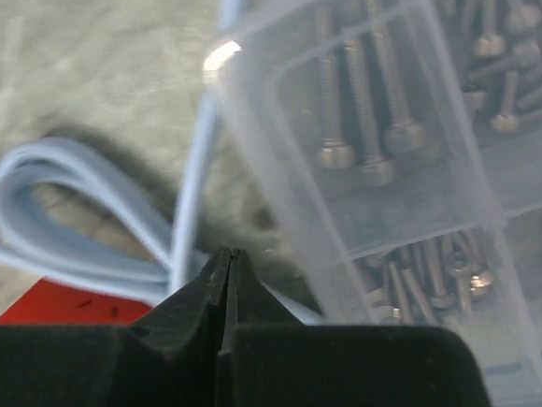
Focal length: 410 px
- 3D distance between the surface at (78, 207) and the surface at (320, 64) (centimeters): 12.0
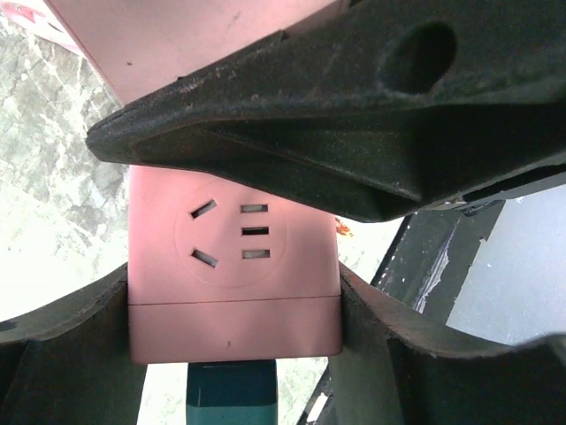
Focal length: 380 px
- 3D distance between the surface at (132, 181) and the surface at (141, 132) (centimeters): 3.5
